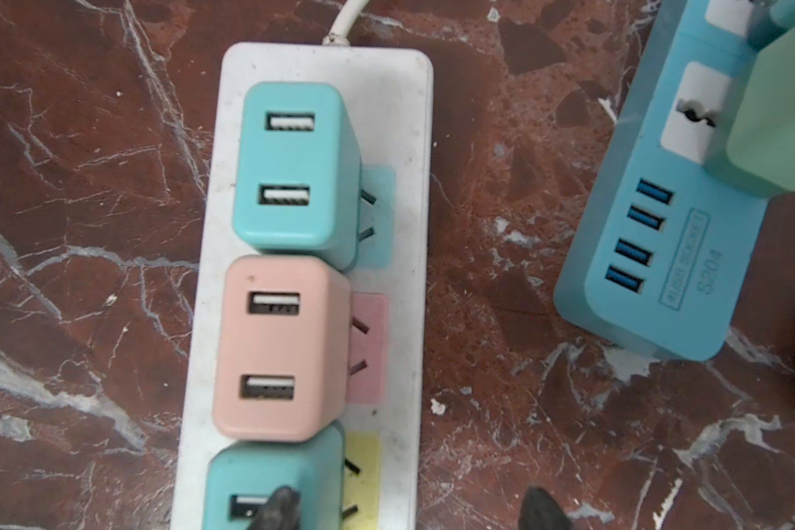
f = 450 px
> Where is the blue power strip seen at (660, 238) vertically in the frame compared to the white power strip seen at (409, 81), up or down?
down
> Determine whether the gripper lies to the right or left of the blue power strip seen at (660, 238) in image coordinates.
left
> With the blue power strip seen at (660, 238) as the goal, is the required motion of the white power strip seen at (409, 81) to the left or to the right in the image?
right
